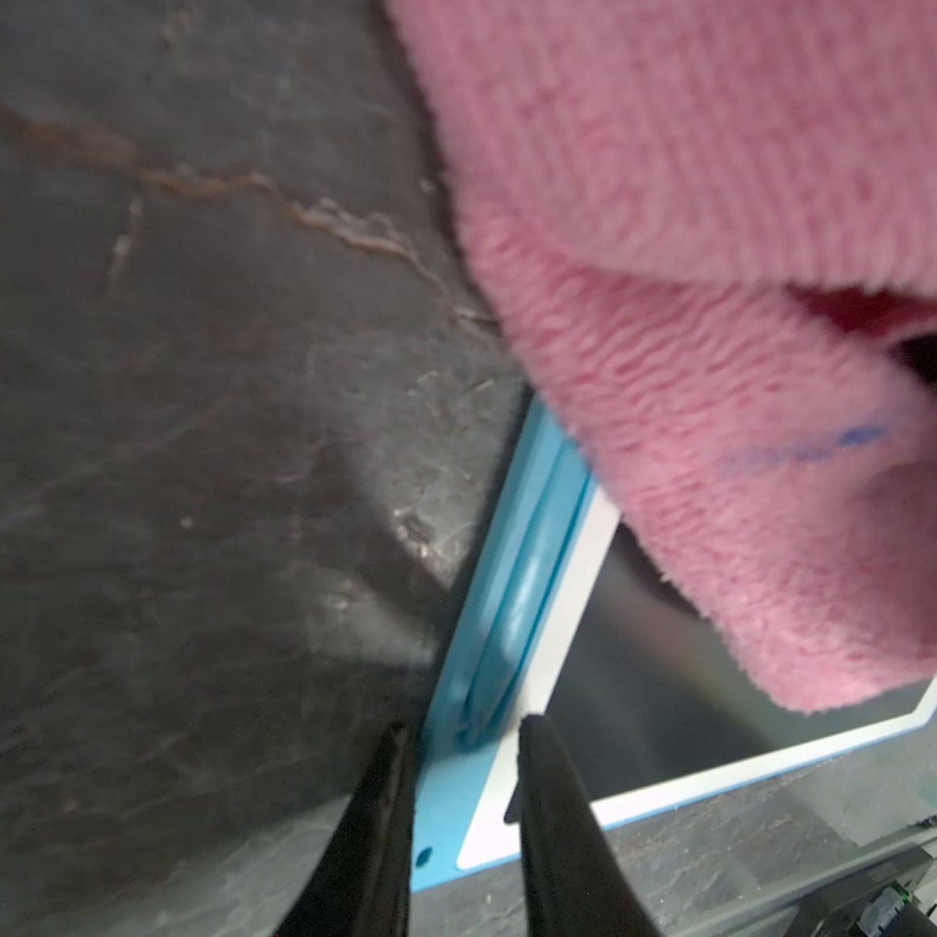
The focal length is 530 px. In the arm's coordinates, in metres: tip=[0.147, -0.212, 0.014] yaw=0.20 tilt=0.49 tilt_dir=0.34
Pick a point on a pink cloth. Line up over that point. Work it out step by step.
Pink cloth: at (758, 190)
Spot straight below the gripper: (452, 743)
Offset right in the image: about 0.019 m
Offset up in the image: about 0.086 m
Image right, in the arm's axes = (cos(yaw), sin(yaw)) = (cos(0.20), sin(0.20)) = (0.980, 0.199)
Image up, in the arm's axes = (-sin(yaw), cos(yaw)) = (-0.199, 0.980)
Move = offset right * image right + offset up * image up = 0.019 * (0.980, 0.199) + 0.086 * (-0.199, 0.980) = (0.002, 0.088) m
New position = tip + move = (0.147, -0.212) + (0.002, 0.088) = (0.149, -0.124) m
Distance to move = sqrt(0.002^2 + 0.088^2) = 0.088 m
Lined up to begin with (within 0.02 m)? 0.088 >= 0.02, so no
